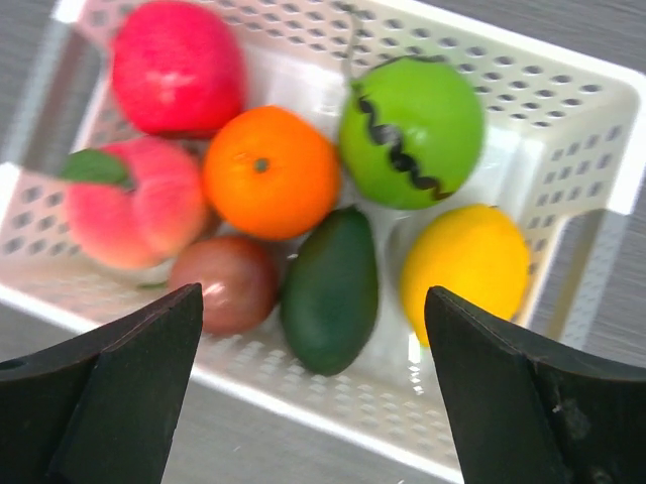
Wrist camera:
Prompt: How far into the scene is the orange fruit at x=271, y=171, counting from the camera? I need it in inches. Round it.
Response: 8 in.

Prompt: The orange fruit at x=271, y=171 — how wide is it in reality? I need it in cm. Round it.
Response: 7 cm.

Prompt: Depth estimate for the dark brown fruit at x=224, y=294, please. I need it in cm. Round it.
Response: 22 cm.

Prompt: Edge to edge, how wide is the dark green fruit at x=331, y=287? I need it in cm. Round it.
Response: 5 cm.

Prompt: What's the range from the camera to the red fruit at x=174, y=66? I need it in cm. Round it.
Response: 20 cm.

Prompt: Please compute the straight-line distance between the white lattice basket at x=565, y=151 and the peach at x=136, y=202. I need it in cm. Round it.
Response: 25 cm.

